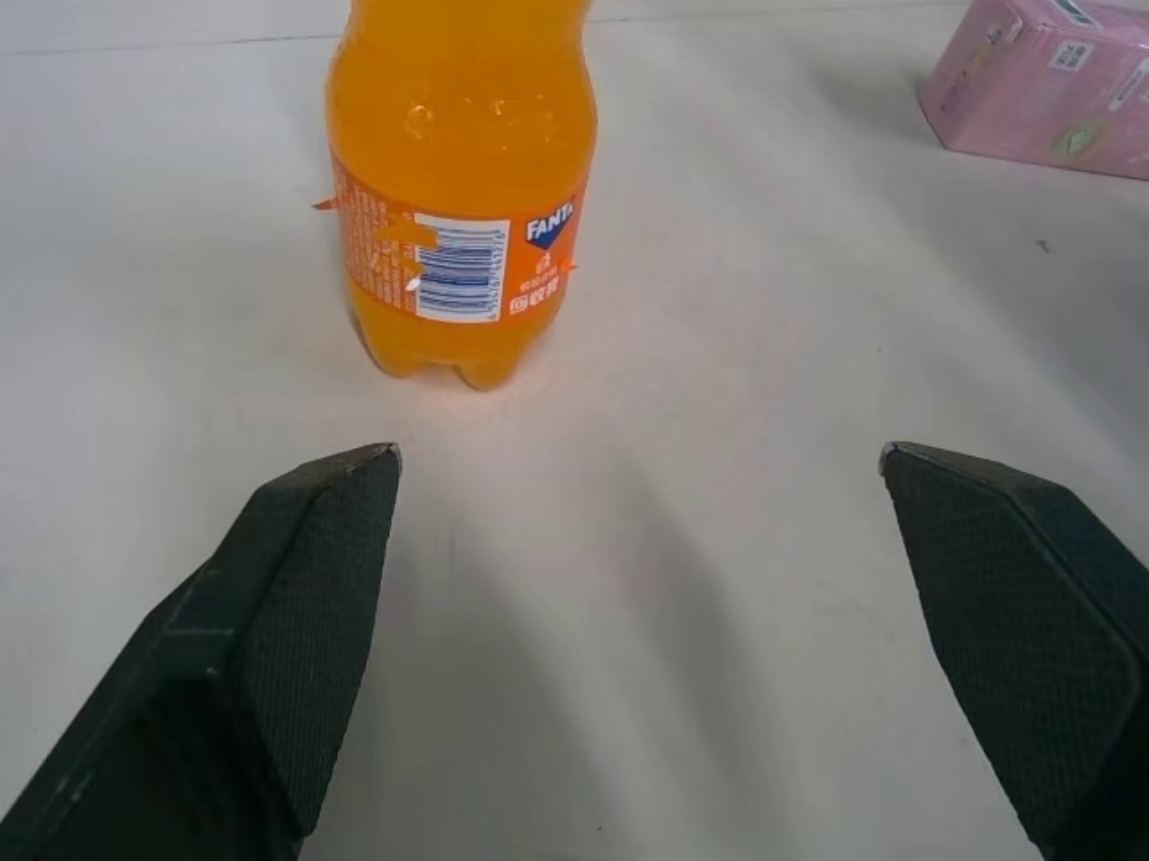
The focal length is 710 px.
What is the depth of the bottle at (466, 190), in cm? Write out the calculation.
Real size ≈ 4.8 cm
Edge pixels: (334, 180), (582, 199)
Size in the image = sqrt((582 - 334)^2 + (199 - 180)^2) = 249 px
Depth = focal length * real size / size in the image = 710 * 4.8 / 249 = 13.7 cm
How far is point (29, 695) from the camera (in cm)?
12.7
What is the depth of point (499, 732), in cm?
13.6
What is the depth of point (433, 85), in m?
0.116
